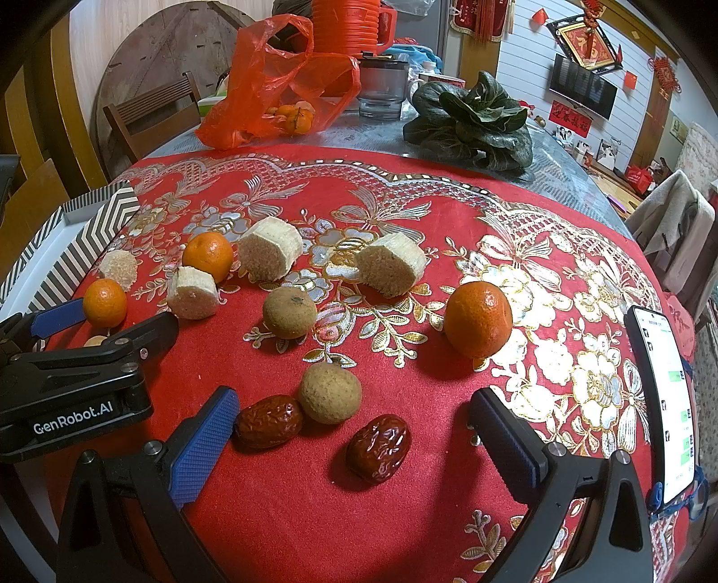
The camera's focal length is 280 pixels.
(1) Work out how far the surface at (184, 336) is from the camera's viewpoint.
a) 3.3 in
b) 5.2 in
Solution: b
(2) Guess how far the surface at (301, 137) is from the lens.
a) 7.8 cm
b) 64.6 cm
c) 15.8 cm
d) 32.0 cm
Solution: d
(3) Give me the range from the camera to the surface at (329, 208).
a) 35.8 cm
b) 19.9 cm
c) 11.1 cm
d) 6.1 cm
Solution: b
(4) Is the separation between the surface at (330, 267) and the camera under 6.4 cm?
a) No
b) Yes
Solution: a
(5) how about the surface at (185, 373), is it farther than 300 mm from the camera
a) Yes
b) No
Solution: b
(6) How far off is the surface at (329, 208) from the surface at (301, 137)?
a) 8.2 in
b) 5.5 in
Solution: a
